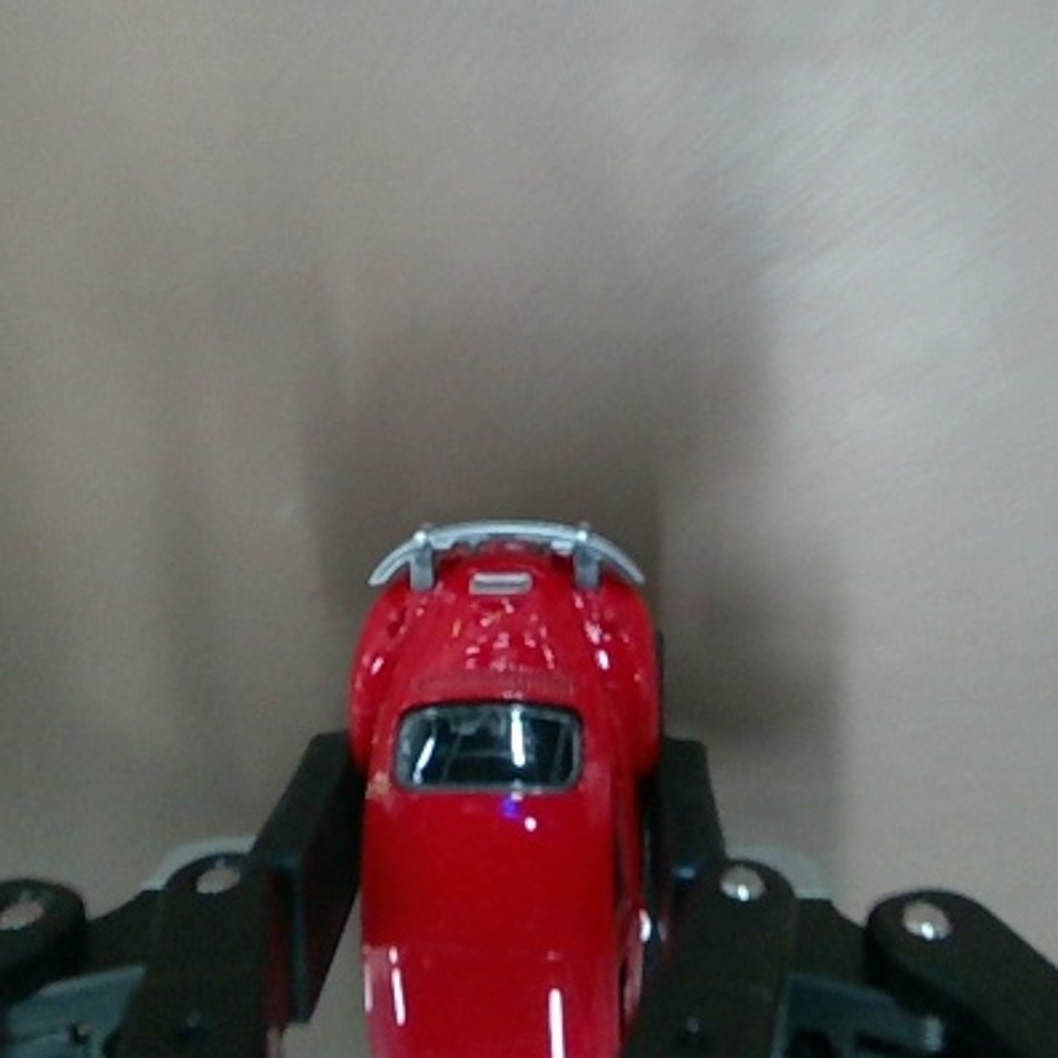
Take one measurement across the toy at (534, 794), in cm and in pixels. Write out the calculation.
Physical span ≈ 3.7 cm
Opposite edges: (366, 794), (640, 794)
Apparent span = 640 − 366 = 274 px
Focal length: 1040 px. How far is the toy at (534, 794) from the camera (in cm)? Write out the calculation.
Depth = focal length × physical span / apparent span = 1040 × 3.7 / 274 = 14.0 cm
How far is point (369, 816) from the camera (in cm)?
13.6
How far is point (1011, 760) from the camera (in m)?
0.180
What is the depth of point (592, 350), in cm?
17.4
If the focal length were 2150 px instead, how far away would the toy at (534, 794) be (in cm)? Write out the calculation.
Depth = focal length × physical span / apparent span = 2150 × 3.7 / 274 = 29.0 cm
